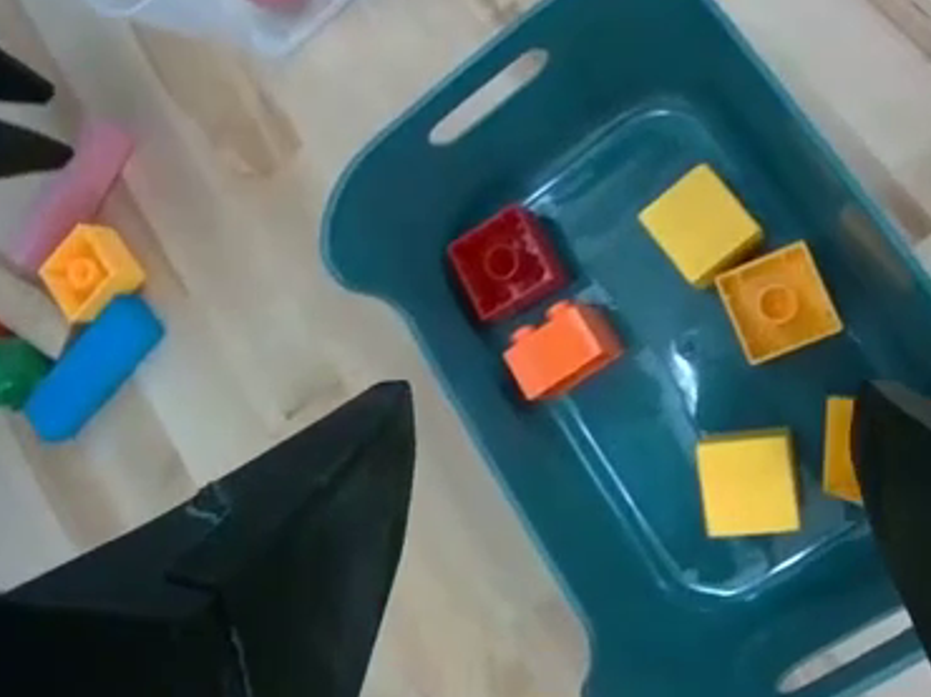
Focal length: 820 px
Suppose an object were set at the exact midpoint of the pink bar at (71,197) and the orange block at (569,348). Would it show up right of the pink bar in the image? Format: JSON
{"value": "yes"}
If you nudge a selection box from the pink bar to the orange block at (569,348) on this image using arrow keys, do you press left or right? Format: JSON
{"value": "right"}
